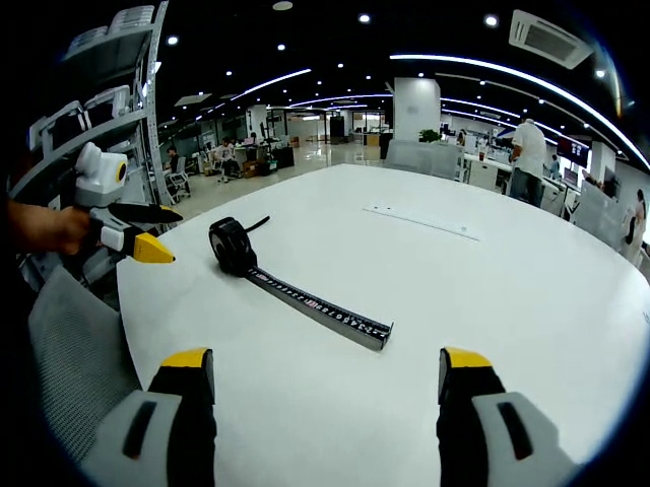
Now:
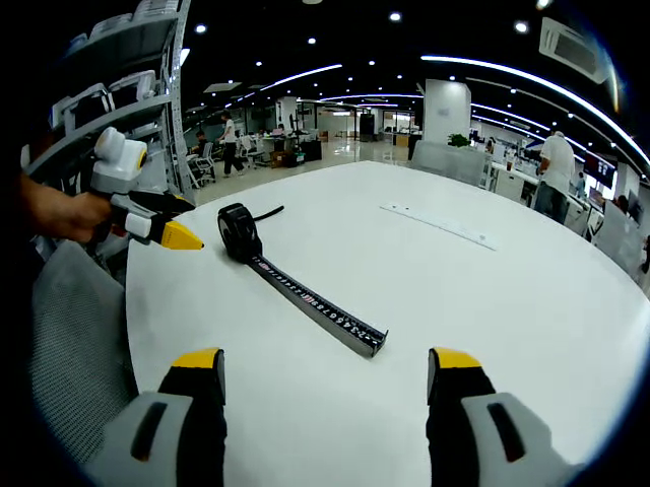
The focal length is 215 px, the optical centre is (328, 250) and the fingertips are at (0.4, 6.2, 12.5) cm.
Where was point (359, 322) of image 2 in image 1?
[364, 319]
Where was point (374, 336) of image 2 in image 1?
[380, 330]
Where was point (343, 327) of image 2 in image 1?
[351, 325]
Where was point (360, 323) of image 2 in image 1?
[365, 320]
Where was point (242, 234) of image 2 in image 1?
[236, 248]
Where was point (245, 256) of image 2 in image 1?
[240, 269]
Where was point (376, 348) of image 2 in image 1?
[384, 340]
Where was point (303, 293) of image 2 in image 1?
[306, 299]
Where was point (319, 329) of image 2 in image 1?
[325, 330]
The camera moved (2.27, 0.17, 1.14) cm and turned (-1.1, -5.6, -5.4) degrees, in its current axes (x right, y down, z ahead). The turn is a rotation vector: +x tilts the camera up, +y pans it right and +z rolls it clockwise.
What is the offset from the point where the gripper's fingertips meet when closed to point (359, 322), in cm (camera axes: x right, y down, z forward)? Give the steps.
Same point in image 1: (364, 319)
Lens distortion: small
Corrected for the turn = (364, 319) rotated by (1.1, 5.6, 5.4) degrees = (379, 320)
Parallax in x = 379 − 359 = 20 px
Pixels from centre = 379 − 328 = 51 px
Depth = (focal length × move right − pixels from centre × move ahead) / parallax = (215 × 2.27 − 51 × 1.14) / 20 = (488.05 − 58.14) / 20 = 429.91 / 20 = 21.5 cm
Right of the camera ≈ 3.2 cm
Down from the camera ≈ 7.5 cm
Offset = (right, down, depth) − fingertips = (3.2, 7.5, 21.5) − (0.4, 6.2, 12.5) = (2.8, 1.3, 9.0) cm
Would the fingertips close on that exact spot? no
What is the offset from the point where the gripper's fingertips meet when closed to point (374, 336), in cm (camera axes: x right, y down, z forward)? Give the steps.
Same point in image 1: (380, 330)
Lens distortion: small
Corrected for the turn = (380, 330) rotated by (1.1, 5.6, 5.4) degrees = (395, 333)
Parallax in x = 395 − 374 = 21 px
Pixels from centre = 395 − 328 = 67 px
Depth = (focal length × move right − pixels from centre × move ahead) / parallax = (215 × 2.27 − 67 × 1.14) / 21 = (488.05 − 76.38) / 21 = 411.67 / 21 = 19.6 cm
Right of the camera ≈ 4.4 cm
Down from the camera ≈ 8.5 cm
Offset = (right, down, depth) − fingertips = (4.4, 8.5, 19.6) − (0.4, 6.2, 12.5) = (4.0, 2.3, 7.1) cm
Would the fingertips close on that exact spot? no
